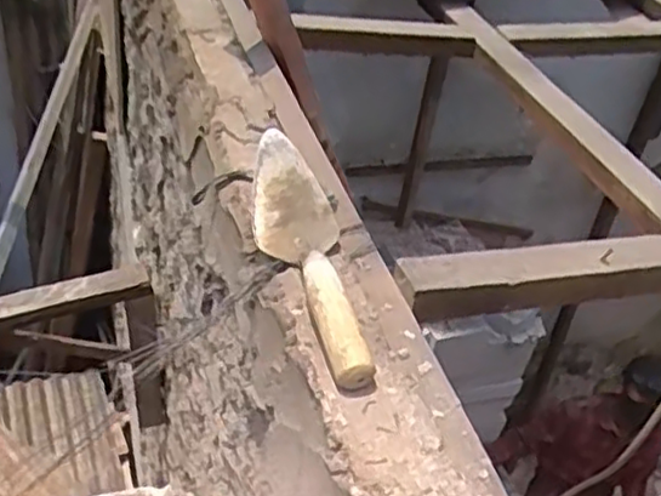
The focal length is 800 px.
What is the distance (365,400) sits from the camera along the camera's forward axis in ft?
2.199

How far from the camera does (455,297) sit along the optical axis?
0.830 metres

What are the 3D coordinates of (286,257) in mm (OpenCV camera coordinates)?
(-44, 10, 799)

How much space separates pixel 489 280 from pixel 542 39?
82.5cm

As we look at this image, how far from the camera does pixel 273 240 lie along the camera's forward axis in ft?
2.614

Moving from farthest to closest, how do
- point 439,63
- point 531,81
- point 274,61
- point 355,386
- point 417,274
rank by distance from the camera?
point 439,63, point 531,81, point 274,61, point 417,274, point 355,386

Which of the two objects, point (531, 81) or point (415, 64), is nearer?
point (531, 81)

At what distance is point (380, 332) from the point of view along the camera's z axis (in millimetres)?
758

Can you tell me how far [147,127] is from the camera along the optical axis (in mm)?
1609

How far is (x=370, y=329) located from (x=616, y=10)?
4.559 feet

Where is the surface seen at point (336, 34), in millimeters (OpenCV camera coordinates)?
(10, -364, 1369)

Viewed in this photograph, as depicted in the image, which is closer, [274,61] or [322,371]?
[322,371]

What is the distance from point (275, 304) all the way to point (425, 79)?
1.890m

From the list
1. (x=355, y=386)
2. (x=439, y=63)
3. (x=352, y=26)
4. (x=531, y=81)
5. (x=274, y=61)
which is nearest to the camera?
(x=355, y=386)

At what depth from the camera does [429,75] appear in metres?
2.457

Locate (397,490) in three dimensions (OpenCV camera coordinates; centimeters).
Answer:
(5.0, 18.3, 60.0)

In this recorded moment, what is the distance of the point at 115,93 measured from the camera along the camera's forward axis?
235.8 cm

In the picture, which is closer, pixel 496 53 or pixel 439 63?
pixel 496 53

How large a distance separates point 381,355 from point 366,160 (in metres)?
2.143

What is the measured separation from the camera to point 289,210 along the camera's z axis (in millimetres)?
812

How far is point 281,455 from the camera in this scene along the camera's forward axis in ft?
2.417

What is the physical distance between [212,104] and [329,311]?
423 millimetres

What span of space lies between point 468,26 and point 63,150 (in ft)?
5.580
